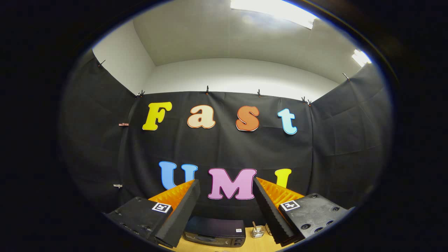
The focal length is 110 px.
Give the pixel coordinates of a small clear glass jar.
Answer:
(258,231)

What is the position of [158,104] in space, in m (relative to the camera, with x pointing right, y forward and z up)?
(-0.665, 0.916, 0.248)

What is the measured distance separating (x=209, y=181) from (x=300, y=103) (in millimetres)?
1158

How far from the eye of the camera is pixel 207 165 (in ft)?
2.44

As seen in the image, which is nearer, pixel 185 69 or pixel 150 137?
pixel 150 137

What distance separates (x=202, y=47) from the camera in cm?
151.4

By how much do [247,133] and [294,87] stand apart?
1.47 m

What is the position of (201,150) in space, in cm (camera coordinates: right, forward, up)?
(-18.8, 78.5, -18.4)

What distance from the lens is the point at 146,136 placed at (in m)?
0.81

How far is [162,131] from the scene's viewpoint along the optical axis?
32.78 inches

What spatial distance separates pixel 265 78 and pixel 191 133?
153.4 centimetres

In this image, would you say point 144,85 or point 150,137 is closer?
point 150,137

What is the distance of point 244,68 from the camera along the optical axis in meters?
1.69

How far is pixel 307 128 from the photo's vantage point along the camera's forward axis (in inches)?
33.24

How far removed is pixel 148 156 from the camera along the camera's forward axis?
2.458 feet

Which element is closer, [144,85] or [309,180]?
[309,180]

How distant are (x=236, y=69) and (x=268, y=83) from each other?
0.60 m

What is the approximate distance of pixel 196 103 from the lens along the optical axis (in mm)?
935
